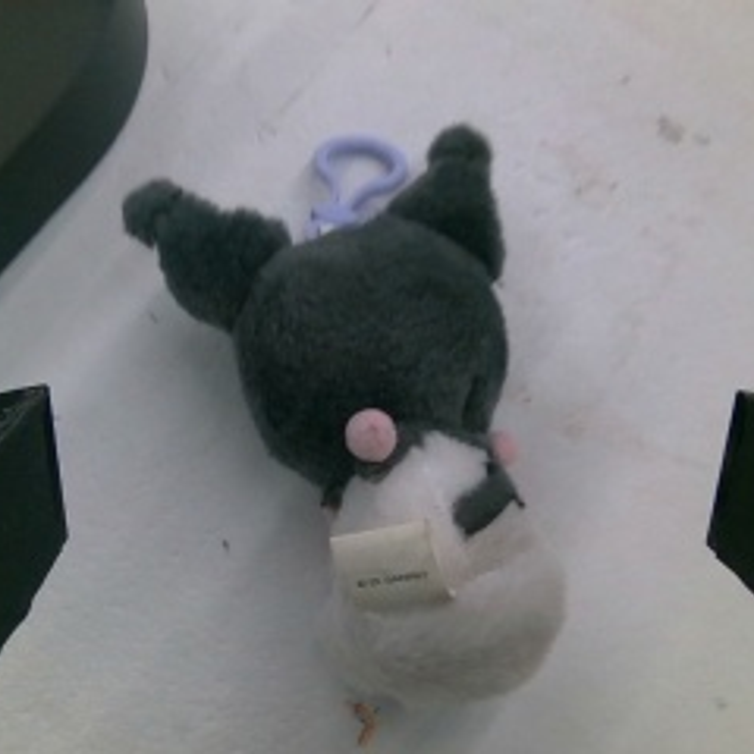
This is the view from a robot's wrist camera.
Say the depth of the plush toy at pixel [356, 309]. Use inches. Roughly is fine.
approximately 5 in

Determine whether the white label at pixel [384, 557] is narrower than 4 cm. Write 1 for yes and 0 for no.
1

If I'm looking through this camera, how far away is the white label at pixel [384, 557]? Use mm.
approximately 117 mm

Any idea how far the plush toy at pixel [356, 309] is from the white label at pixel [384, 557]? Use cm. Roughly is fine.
approximately 5 cm

